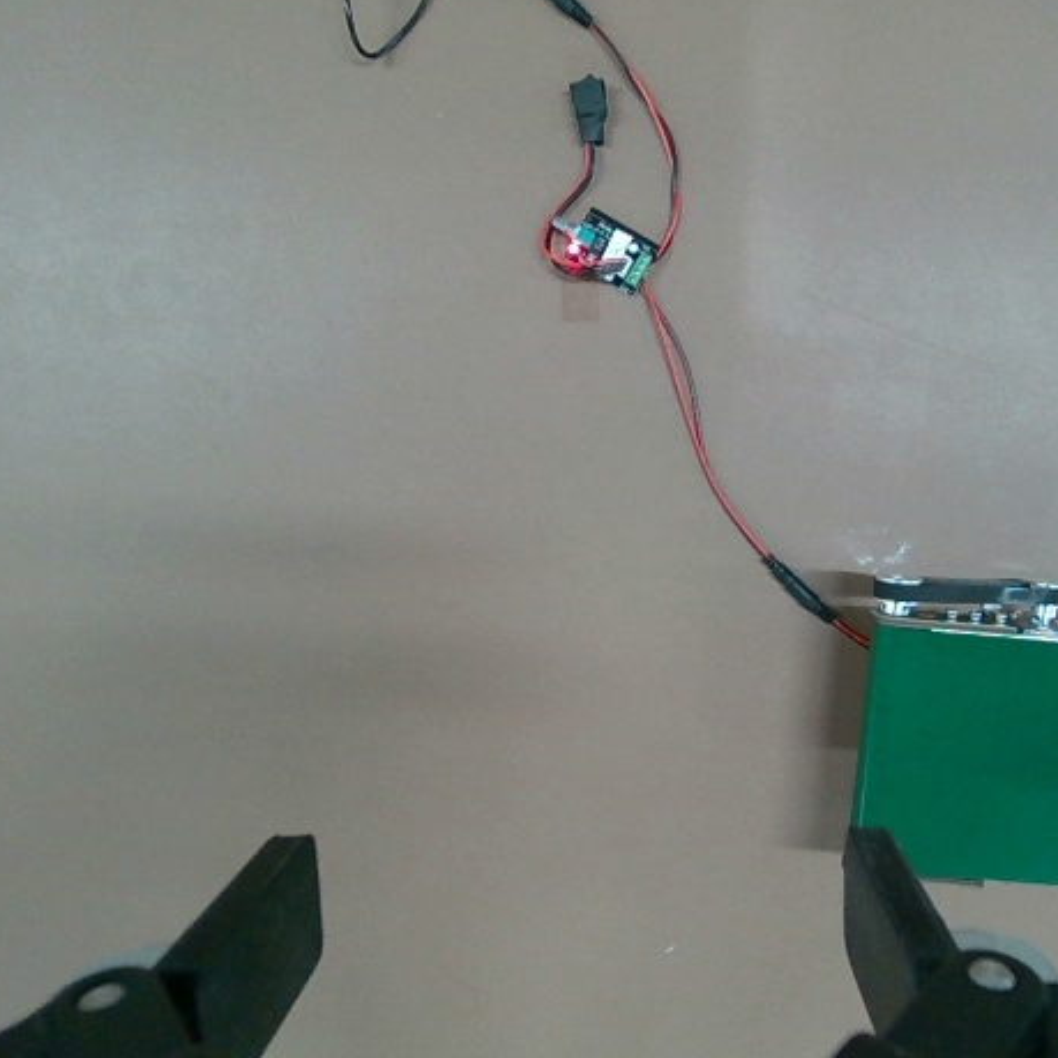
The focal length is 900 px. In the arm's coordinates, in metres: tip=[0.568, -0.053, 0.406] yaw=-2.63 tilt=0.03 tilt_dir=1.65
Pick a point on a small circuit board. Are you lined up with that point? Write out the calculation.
Small circuit board: at (618, 252)
Going straight down, the gripper lands at: (637, 535)
Error right in the picture: about -0.007 m
Error up in the picture: about 0.177 m
Picture right, in the arm's axes = (cos(yaw), sin(yaw)) = (cos(-2.63), sin(-2.63)) = (-0.872, -0.490)
Picture up, in the arm's axes = (-sin(yaw), cos(yaw)) = (0.490, -0.872)
Move = error right * picture right + error up * picture up = -0.007 * (-0.872, -0.490) + 0.177 * (0.490, -0.872) = (0.093, -0.151) m
New position = tip + move = (0.568, -0.053) + (0.093, -0.151) = (0.661, -0.204) m
Length of the move = sqrt(0.093^2 + (-0.151)^2) = 0.177 m
Lined up (within 0.02 m)? 0.177 >= 0.02, so no
